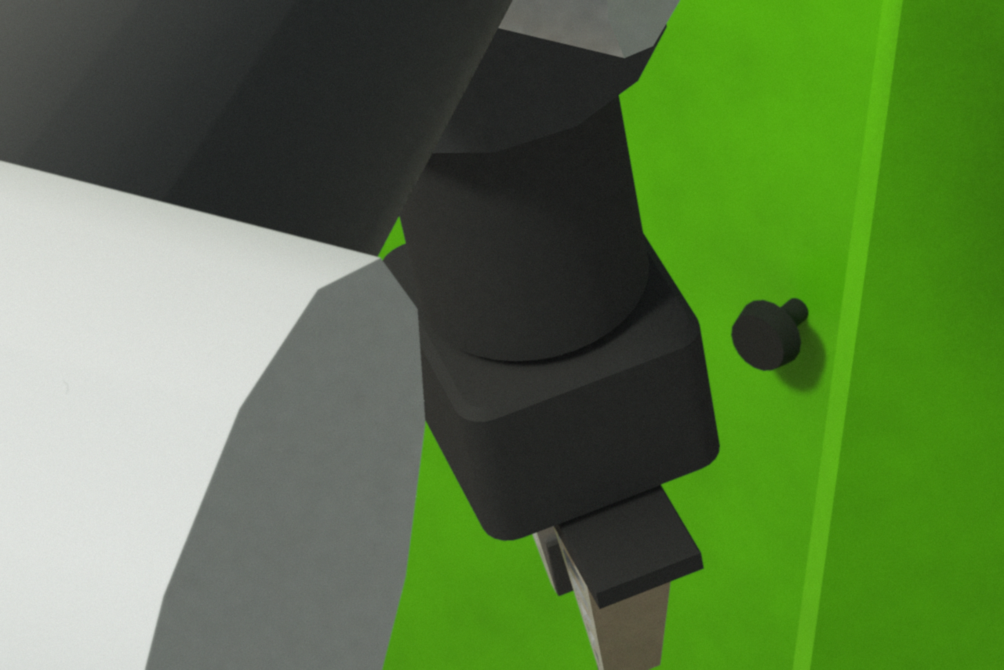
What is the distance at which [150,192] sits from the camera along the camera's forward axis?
1.492 ft

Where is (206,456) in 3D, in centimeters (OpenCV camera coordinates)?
(-3.0, 1.2, 38.1)

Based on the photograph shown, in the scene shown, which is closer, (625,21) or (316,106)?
(316,106)

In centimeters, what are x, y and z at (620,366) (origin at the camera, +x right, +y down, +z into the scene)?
(2.5, 0.7, 77.9)

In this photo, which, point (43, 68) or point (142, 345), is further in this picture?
point (43, 68)

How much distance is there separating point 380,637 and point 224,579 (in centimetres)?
7.1

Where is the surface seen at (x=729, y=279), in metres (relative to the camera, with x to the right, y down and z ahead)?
(0.088, -0.021, 1.460)

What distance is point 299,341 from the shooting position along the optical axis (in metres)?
0.398

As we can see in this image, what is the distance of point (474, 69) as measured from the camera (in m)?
0.604

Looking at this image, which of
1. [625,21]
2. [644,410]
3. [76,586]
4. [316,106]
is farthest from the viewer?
[644,410]

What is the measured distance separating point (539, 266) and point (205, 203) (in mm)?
300

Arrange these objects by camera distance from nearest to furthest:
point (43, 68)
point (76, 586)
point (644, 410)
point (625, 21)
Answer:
1. point (76, 586)
2. point (43, 68)
3. point (625, 21)
4. point (644, 410)

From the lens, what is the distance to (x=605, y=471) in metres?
0.796

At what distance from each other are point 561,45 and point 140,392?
13.13 inches

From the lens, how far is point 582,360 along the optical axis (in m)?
0.780

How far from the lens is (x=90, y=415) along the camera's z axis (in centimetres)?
38.5

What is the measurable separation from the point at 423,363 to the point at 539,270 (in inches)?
1.90

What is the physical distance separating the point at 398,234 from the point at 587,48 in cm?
87.9

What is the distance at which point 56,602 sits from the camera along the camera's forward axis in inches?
14.84

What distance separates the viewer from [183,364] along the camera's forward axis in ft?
1.274

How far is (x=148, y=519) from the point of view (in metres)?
0.378

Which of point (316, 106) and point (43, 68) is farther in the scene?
point (316, 106)

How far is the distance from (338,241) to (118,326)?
0.111 m
